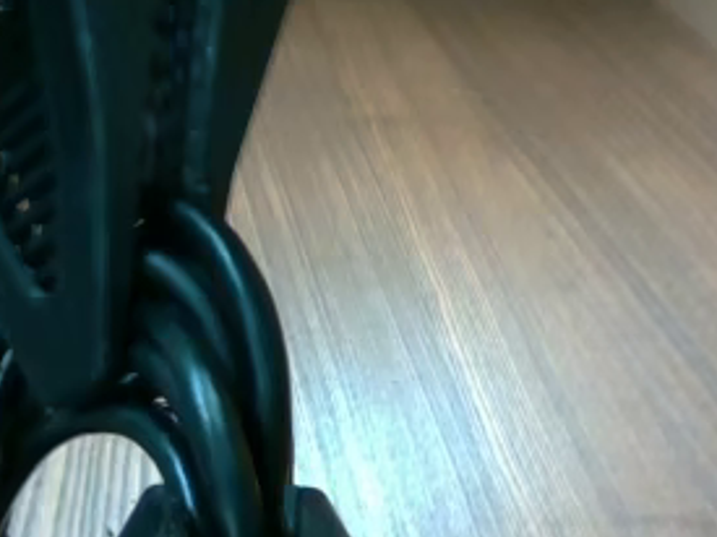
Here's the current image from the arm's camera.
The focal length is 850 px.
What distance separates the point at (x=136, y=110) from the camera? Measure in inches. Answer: 4
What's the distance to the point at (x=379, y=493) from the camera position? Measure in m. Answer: 0.42
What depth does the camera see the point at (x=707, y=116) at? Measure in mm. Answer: 753
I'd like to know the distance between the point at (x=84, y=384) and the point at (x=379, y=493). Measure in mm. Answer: 327
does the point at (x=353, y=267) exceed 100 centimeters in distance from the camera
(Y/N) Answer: N
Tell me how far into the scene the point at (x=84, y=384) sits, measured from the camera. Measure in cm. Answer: 11
